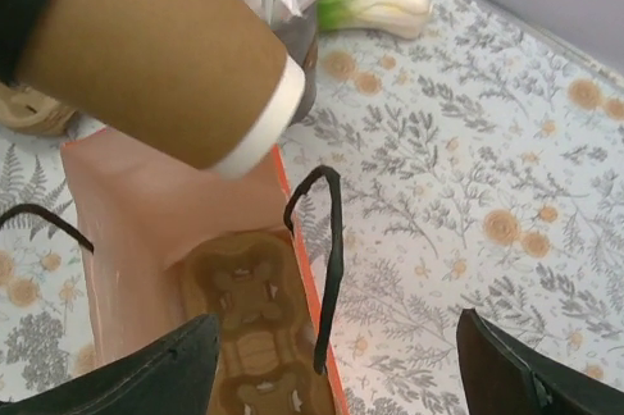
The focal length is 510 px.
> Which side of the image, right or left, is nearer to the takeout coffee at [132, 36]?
left
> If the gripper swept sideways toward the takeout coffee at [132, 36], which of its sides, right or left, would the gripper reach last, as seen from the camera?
left
